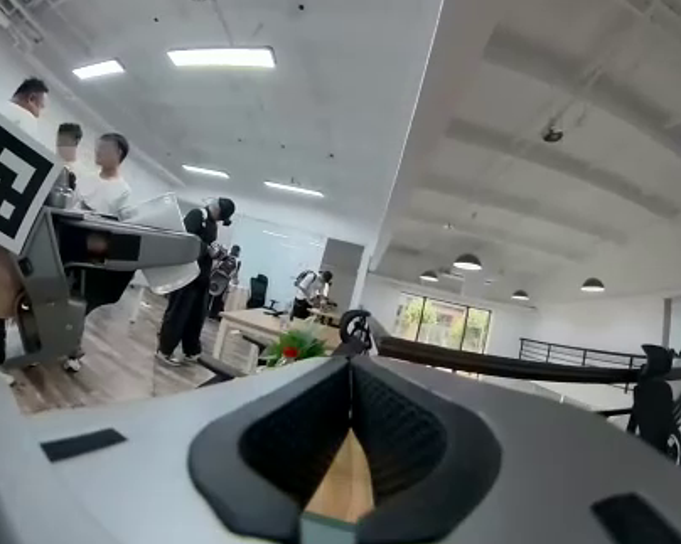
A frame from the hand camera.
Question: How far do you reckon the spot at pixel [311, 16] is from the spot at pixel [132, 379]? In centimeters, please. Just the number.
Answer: 377.3

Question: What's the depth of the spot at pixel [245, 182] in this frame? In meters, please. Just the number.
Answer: 6.042

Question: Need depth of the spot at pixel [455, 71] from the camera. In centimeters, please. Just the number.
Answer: 82.8

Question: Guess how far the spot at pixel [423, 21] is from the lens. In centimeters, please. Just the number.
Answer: 163.1

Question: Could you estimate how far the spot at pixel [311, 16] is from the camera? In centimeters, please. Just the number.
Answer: 183.5

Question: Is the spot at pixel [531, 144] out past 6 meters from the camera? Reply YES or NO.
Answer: NO

